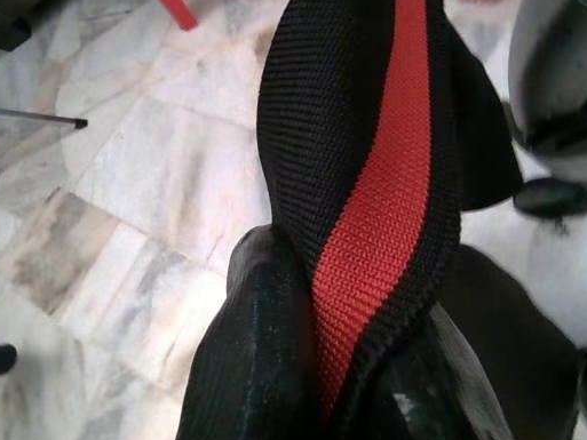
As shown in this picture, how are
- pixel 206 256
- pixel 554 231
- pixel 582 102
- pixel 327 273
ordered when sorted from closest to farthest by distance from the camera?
pixel 327 273 → pixel 582 102 → pixel 554 231 → pixel 206 256

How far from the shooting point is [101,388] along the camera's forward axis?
103.6 centimetres

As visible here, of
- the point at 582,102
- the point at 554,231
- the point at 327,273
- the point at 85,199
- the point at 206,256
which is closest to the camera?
the point at 327,273

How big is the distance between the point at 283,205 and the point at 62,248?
129.0 cm

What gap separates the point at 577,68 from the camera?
0.292 metres

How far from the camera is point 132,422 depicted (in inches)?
38.40

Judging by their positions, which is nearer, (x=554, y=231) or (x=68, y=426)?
(x=554, y=231)

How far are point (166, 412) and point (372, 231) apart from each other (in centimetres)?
100.2

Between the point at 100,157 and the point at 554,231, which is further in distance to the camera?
the point at 100,157

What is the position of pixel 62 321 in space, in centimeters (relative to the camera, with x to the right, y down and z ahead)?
(-58.2, 25.6, 114.4)

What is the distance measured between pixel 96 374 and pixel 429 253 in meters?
1.154

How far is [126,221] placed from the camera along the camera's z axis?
1.125 m

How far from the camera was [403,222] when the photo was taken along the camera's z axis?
6.3 cm

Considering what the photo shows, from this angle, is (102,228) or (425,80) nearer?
(425,80)

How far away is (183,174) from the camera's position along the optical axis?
1084 millimetres

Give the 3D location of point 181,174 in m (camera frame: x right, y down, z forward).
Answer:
(-0.267, -0.109, 1.087)

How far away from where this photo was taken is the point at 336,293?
0.211ft

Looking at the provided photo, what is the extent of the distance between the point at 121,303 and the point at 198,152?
397 mm

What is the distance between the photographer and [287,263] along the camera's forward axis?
0.237ft

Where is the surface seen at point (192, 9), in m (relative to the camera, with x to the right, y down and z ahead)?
(-0.272, -0.568, 1.222)

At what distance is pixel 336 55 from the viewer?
79 mm

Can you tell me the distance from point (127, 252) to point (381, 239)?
1.116 m
